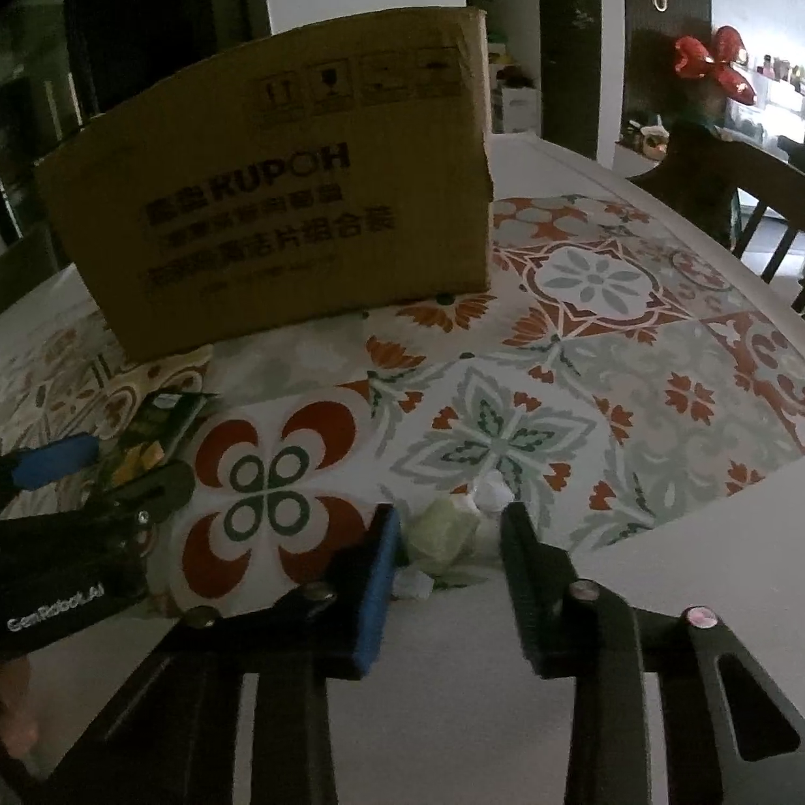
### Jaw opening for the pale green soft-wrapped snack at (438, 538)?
around 1.8 cm

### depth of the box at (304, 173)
around 14.3 cm

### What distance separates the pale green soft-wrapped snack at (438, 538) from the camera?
around 11.7 cm

